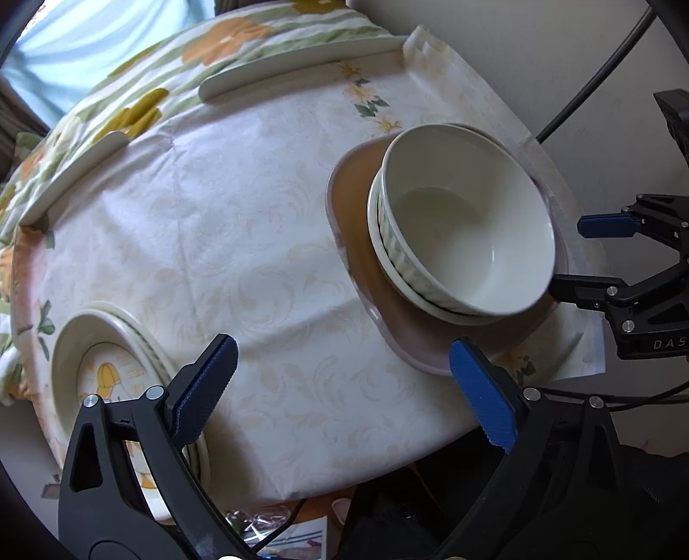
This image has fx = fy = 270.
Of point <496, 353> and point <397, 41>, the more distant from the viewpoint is point <397, 41>.
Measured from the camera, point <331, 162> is 21.2 centimeters away.
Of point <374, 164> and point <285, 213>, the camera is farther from point <285, 213>.
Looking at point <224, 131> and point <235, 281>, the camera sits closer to point <235, 281>.
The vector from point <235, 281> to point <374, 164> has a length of 12.5 centimeters.
